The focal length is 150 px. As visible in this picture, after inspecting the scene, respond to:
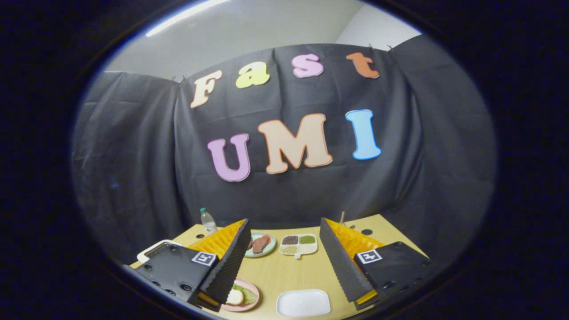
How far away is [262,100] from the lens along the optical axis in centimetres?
76.1

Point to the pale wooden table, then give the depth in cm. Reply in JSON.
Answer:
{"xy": [284, 273], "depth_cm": 37.4}

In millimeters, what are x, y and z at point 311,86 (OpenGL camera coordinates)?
(137, 528, -720)

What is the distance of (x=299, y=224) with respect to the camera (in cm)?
82.4

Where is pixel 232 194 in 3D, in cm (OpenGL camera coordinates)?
(-35.2, -20.9, -85.5)

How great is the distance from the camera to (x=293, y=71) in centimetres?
72.1

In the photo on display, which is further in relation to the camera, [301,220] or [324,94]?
[301,220]

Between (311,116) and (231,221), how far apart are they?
36.30 inches

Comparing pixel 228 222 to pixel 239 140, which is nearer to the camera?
pixel 239 140

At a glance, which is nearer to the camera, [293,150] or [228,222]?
[293,150]

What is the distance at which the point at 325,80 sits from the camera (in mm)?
705

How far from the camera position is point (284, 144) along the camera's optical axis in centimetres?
77.5

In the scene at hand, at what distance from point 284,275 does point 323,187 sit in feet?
1.807

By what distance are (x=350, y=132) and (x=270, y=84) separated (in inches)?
22.33

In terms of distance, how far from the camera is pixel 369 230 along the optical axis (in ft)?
1.944

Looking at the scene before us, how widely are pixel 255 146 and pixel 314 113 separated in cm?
39.0

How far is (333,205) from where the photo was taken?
0.786 metres

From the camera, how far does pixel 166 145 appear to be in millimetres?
788

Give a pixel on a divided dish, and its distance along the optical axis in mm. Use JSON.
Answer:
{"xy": [299, 244], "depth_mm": 545}
